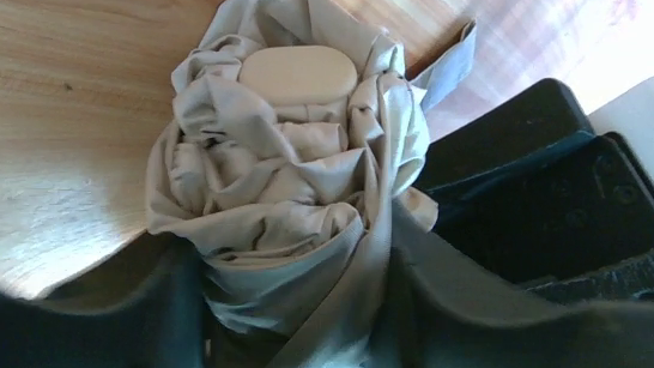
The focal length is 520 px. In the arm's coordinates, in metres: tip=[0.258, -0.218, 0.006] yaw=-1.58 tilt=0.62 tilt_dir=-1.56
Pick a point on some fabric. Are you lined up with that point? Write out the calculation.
Fabric: at (273, 179)
Spot straight below the gripper: (260, 151)
Offset right in the image ≈ -0.019 m (measured parallel to the ground, though from here the point appears right of the landing spot)
Offset up in the image ≈ 0.047 m (measured parallel to the ground, though from here the point appears below the landing spot)
Image right, in the arm's axes = (cos(yaw), sin(yaw)) = (cos(-1.58), sin(-1.58)) = (-0.009, -1.000)
Image up, in the arm's axes = (-sin(yaw), cos(yaw)) = (1.000, -0.009)
Move = offset right × image right + offset up × image up = -0.019 × (-0.009, -1.000) + 0.047 × (1.000, -0.009) = (0.047, 0.019) m
Target = tip + move = (0.258, -0.218) + (0.047, 0.019) = (0.305, -0.199) m
Length of the move = √(0.047² + 0.019²) = 0.051 m
Lined up (within 0.02 m)? 0.051 ≥ 0.02, so no
